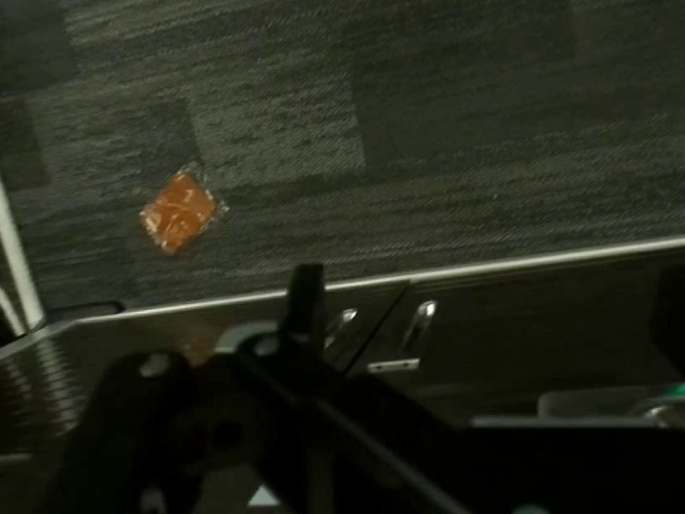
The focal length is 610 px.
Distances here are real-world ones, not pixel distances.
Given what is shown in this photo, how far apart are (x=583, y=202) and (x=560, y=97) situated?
6.42 inches

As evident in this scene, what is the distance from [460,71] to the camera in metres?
0.934

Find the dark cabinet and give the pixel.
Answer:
(553,306)

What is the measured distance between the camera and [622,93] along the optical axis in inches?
34.18

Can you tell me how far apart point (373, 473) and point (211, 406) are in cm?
4.0

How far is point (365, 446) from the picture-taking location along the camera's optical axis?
3.25 inches

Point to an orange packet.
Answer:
(179, 211)

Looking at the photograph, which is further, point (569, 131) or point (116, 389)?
point (569, 131)

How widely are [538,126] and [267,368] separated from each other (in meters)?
0.891

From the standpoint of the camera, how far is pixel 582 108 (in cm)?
88.9

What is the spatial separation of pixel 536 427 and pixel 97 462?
0.065 metres

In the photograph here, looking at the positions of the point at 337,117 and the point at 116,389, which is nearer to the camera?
the point at 116,389

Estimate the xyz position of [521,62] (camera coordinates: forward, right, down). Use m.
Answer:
(0.904, 0.272, -0.295)

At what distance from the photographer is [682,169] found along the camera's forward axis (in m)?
0.860

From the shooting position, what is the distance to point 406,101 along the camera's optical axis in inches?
38.16

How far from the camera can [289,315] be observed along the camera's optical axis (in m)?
0.130

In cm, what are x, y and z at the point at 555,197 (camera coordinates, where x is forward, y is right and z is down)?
(92.3, 33.1, -9.3)

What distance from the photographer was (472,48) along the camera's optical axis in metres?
0.922
